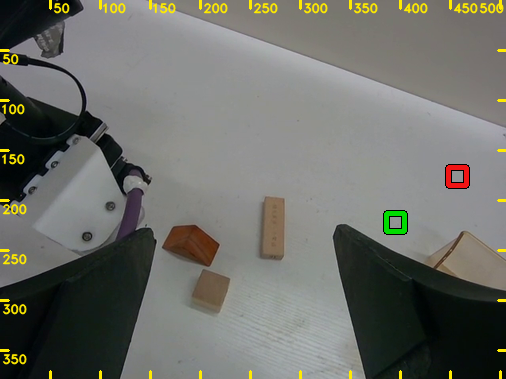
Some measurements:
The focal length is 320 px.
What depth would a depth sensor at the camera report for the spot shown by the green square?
40.4 centimeters.
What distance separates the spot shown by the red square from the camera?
45.7 centimeters.
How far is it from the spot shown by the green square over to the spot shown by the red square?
14.2 centimeters.
